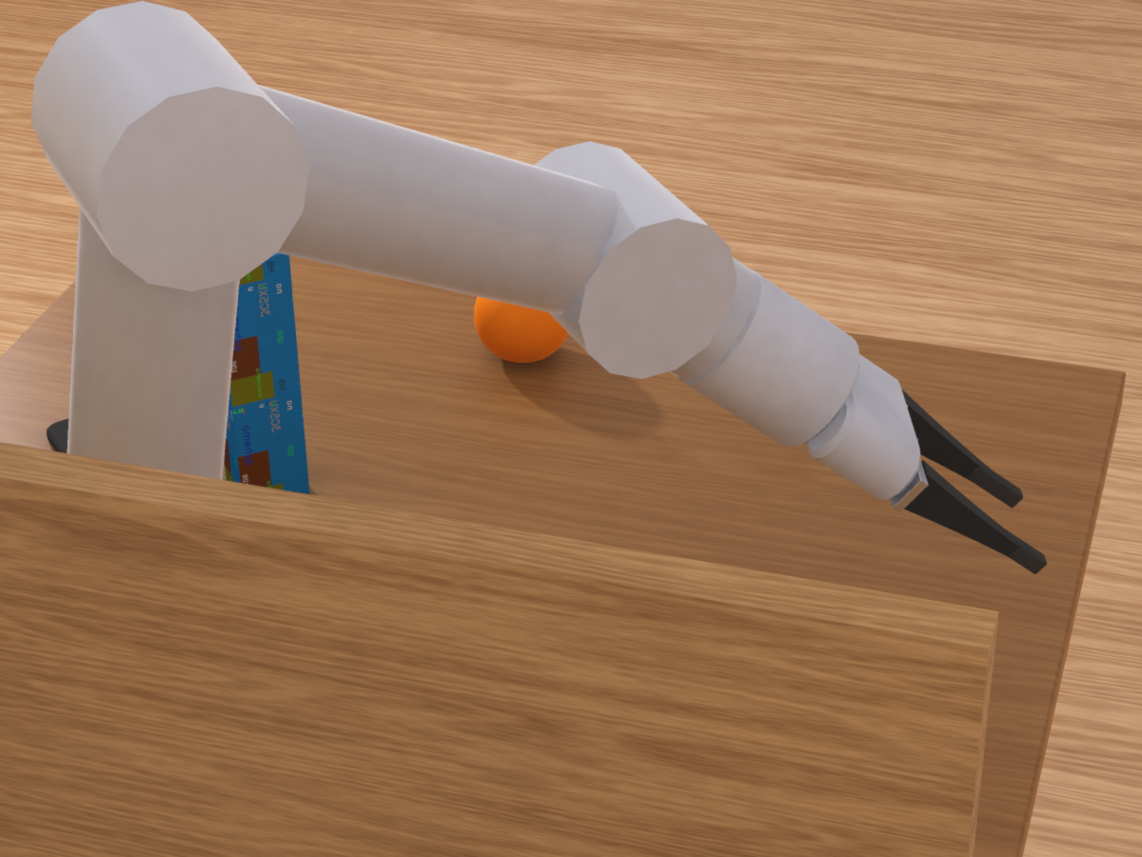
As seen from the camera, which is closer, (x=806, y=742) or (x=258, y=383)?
(x=806, y=742)

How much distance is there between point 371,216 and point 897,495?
391mm

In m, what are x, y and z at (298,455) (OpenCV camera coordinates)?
(-0.181, 0.018, 1.603)

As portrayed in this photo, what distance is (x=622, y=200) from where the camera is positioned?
1.27 meters

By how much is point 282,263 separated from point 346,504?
0.72m

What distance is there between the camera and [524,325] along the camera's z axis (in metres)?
1.72

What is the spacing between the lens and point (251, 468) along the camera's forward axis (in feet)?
5.22

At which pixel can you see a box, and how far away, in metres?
(266, 385), 1.565 metres

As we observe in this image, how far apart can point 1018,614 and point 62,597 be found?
78.9 centimetres

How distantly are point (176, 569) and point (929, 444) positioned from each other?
2.256 ft

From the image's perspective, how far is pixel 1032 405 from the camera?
170.6cm

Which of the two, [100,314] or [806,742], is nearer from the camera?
[806,742]

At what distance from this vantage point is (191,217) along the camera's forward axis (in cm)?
102.3

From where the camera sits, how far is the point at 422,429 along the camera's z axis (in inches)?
66.48

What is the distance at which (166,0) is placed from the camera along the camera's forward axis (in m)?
4.57

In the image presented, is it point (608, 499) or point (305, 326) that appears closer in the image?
point (608, 499)

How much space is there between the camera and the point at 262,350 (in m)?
1.55

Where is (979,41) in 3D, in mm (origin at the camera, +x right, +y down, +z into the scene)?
(739, -700, 4363)
